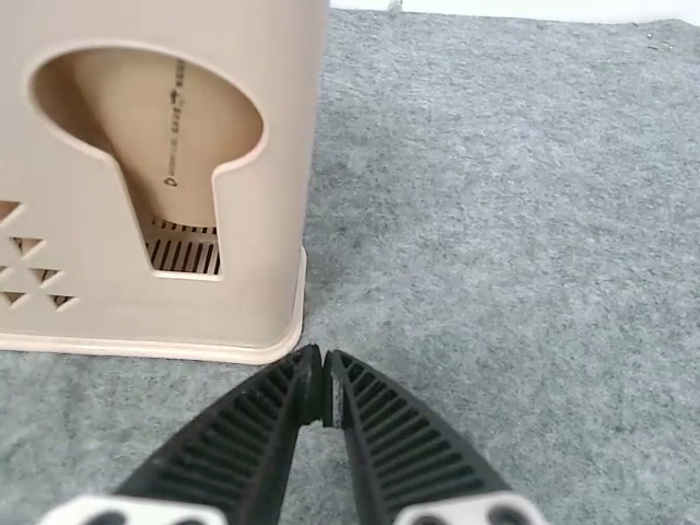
* **depth reading for the spot at <622, 118>:** 0.29 metres
* **dist the spot at <622, 118> to the spot at <81, 219>:** 0.29 metres
* **sensor-to-spot at <514, 73> distance:** 0.30 metres
